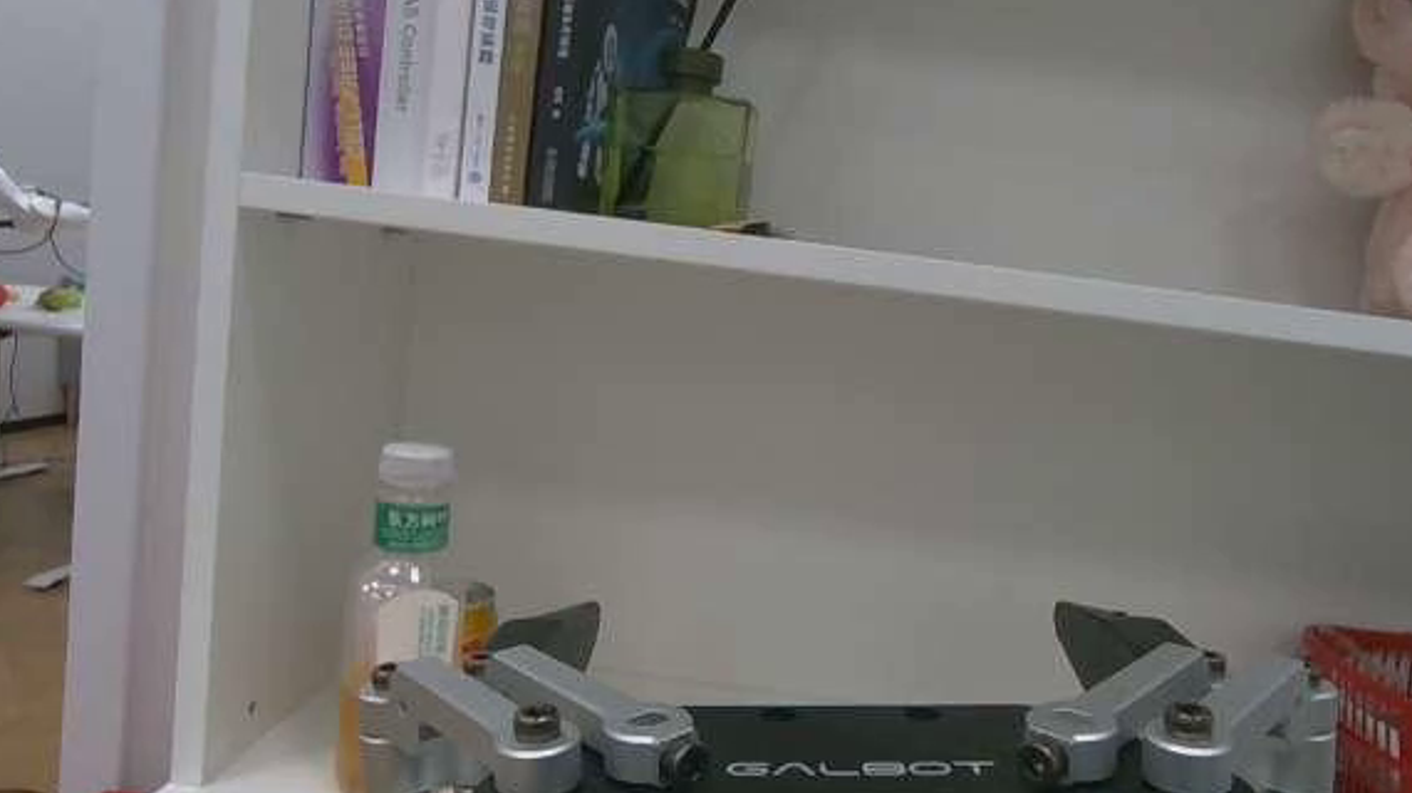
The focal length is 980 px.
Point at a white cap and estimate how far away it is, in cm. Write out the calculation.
Pixel: (409, 464)
Edges: (380, 467), (452, 467)
Span in the image = 452 - 380 = 72 px
Physical span ~ 3.9 cm
Depth = focal length * physical span / span in the image = 980 * 3.9 / 72 = 53.1 cm
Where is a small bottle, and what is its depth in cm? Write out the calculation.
Pixel: (405, 618)
Edges: (345, 619), (456, 628)
Span in the image = sqrt((456 - 345)**2 + (628 - 619)**2) = 111 px
Physical span ~ 6.2 cm
Depth = focal length * physical span / span in the image = 980 * 6.2 / 111 = 54.7 cm
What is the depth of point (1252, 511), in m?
0.762
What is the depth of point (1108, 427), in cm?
75.8
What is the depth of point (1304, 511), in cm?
76.1
